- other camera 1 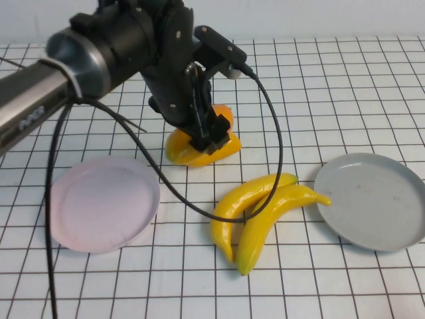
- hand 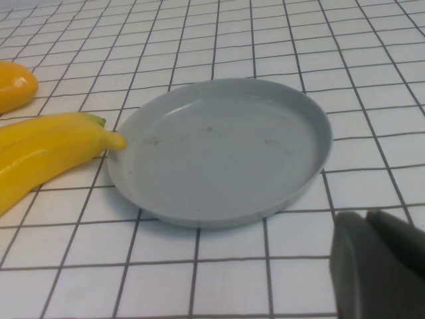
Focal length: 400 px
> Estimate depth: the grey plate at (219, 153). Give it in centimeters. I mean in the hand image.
35cm
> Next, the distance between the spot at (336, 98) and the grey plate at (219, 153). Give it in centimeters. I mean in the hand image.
14cm
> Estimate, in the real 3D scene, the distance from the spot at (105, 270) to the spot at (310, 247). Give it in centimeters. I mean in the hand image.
14cm
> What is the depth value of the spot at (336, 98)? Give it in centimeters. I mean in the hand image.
40cm
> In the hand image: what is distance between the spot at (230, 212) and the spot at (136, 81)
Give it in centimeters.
25cm
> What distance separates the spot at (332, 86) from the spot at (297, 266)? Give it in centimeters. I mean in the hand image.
22cm
